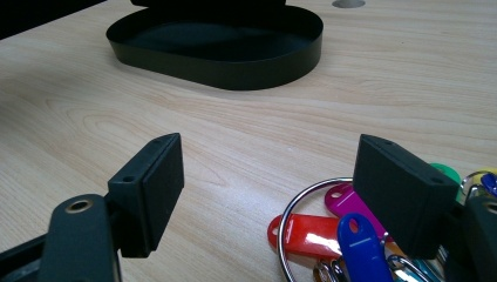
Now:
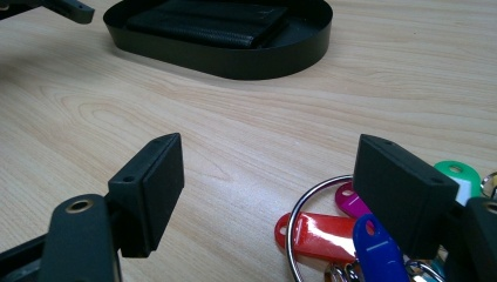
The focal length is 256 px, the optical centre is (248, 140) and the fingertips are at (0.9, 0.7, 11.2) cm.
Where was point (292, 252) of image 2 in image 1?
[283, 250]
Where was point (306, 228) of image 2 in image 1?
[296, 228]
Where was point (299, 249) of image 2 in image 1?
[289, 247]
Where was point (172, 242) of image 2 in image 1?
[172, 244]
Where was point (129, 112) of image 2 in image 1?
[131, 122]
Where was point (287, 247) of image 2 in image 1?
[279, 246]
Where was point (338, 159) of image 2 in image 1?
[328, 163]
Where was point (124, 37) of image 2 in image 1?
[126, 51]
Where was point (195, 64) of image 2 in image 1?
[193, 76]
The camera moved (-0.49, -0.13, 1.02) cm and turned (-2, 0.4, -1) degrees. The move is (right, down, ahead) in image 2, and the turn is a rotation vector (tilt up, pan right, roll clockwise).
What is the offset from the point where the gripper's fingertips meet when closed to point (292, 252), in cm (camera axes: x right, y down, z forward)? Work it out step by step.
Match in image 1: (283, 250)
Lens distortion: small
Without the rotation = (283, 250) rotated by (2, -0.4, 1) degrees = (279, 240)
Shift in x = 279 − 292 = -13 px
Pixels from centre = 279 − 248 = 31 px
Depth = (focal length × move right − pixels from centre × move ahead) ÷ shift = (256 × (-0.49) − 31 × 1.02) ÷ (-13) = (-125.44 − 31.62) ÷ (-13) = -157.06 ÷ (-13) = 12.1 cm
Right of the camera = (x − centre x) × depth ÷ focal length = (292 − 248) × 12.1 ÷ 256 = 2.1 cm
Down from the camera = (y − centre y) × depth ÷ focal length = (252 − 140) × 12.1 ÷ 256 = 5.3 cm
Offset = (right, down, depth) − fingertips = (2.1, 5.3, 12.1) − (0.9, 0.7, 11.2) = (1.2, 4.6, 0.9) cm
Between the fingers? no
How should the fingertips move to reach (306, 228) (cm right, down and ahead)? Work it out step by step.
Match in image 1: (296, 228)
Lens distortion: small
Without the rotation = (296, 228) rotated by (2, -0.4, 1) degrees = (292, 219)
Shift in x = 292 − 306 = -14 px
Pixels from centre = 292 − 248 = 44 px
Depth = (focal length × move right − pixels from centre × move ahead) ÷ shift = (256 × (-0.49) − 44 × 1.02) ÷ (-14) = (-125.44 − 44.88) ÷ (-14) = -170.32 ÷ (-14) = 12.2 cm
Right of the camera = (x − centre x) × depth ÷ focal length = (306 − 248) × 12.2 ÷ 256 = 2.8 cm
Down from the camera = (y − centre y) × depth ÷ focal length = (228 − 140) × 12.2 ÷ 256 = 4.2 cm
Offset = (right, down, depth) − fingertips = (2.8, 4.2, 12.2) − (0.9, 0.7, 11.2) = (1.9, 3.5, 1.0) cm
Between the fingers? no
